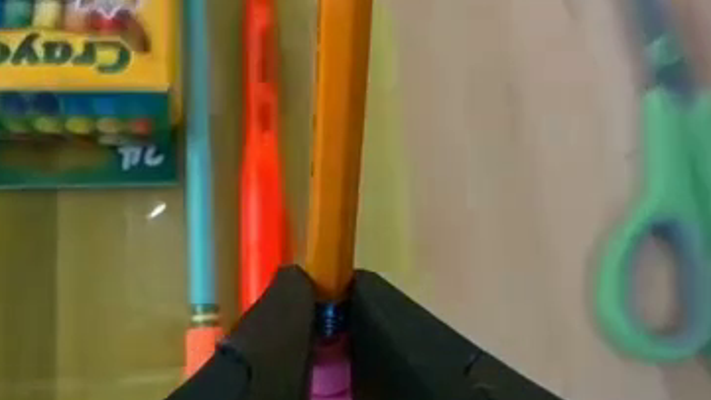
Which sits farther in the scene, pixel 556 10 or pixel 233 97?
pixel 556 10

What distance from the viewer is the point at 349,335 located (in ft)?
0.312

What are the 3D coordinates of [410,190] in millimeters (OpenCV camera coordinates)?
(16, -3, 199)

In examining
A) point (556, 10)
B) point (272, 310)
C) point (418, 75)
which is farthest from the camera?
point (556, 10)

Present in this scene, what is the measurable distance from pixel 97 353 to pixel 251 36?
0.103 m

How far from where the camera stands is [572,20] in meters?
0.235

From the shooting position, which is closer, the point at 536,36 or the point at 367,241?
the point at 367,241

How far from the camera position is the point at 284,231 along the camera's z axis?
18.0cm

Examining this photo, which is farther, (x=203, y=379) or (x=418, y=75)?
(x=418, y=75)

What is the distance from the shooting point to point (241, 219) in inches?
7.06

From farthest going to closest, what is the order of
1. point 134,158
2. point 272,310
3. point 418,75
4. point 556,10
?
point 556,10 → point 418,75 → point 134,158 → point 272,310

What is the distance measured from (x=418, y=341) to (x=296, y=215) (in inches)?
4.41

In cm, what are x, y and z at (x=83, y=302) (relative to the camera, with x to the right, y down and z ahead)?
(-7.3, 2.8, 16.5)

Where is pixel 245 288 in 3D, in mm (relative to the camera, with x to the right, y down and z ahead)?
(-31, 24, 174)

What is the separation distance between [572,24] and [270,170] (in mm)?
126

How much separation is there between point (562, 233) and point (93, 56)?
14.9 centimetres

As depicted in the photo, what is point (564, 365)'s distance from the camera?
0.197m

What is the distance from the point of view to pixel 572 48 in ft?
0.759

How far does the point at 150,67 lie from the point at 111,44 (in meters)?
0.012

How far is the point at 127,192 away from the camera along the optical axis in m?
0.176

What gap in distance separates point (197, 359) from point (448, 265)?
79mm

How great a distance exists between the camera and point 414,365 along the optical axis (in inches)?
2.86

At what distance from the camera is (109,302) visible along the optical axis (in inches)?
6.55
